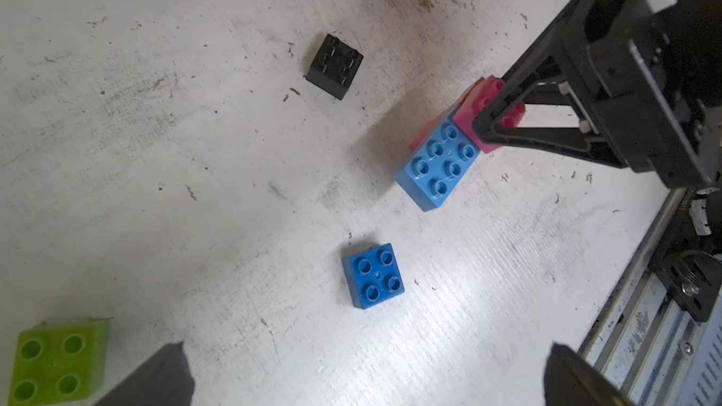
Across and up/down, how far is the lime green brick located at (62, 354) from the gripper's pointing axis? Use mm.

Left 145 mm / down 66 mm

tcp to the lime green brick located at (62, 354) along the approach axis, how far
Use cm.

5 cm

